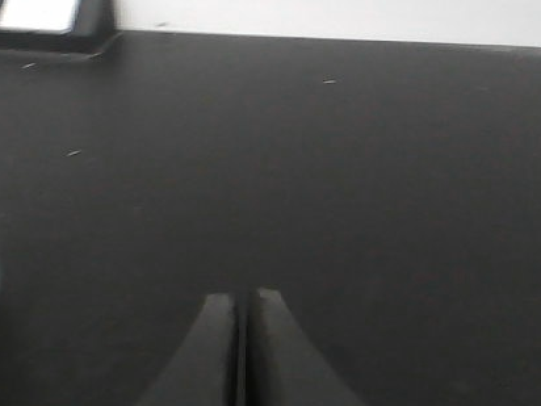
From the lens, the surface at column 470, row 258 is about 18.4 in away.
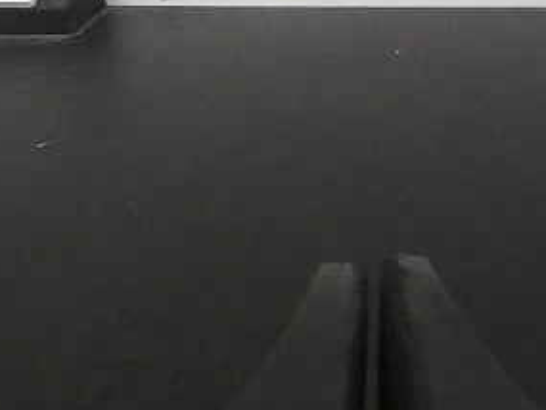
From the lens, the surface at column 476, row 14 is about 32.1 in away.
